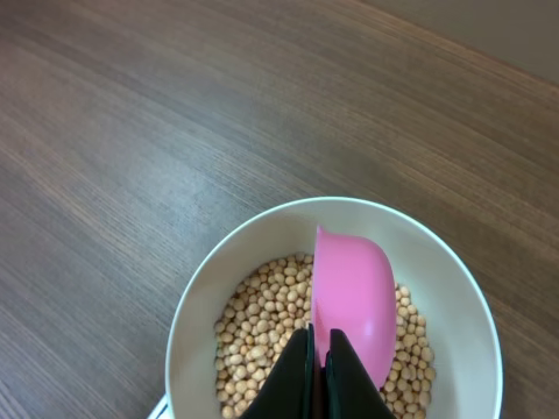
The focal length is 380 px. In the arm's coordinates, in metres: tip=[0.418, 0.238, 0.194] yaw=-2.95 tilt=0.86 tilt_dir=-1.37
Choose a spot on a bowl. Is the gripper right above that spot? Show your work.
Bowl: pixel (461, 305)
Where the gripper would land: (323, 372)
Gap right in the picture ≈ 0.077 m
Gap up in the picture ≈ 0.032 m
Picture right, in the arm's axes = (cos(yaw), sin(yaw)) = (cos(-2.95), sin(-2.95)) = (-0.982, -0.190)
Picture up, in the arm's axes = (-sin(yaw), cos(yaw)) = (0.190, -0.982)
Move = gap right × picture right + gap up × picture up = 0.077 × (-0.982, -0.190) + 0.032 × (0.190, -0.982) = (-0.070, -0.046) m
Target = tip + move = (0.418, 0.238) + (-0.070, -0.046) = (0.348, 0.192) m
Length of the move = √((-0.070)² + (-0.046)²) = 0.084 m
Lined up (within 0.02 m)? 0.084 ≥ 0.02, so no
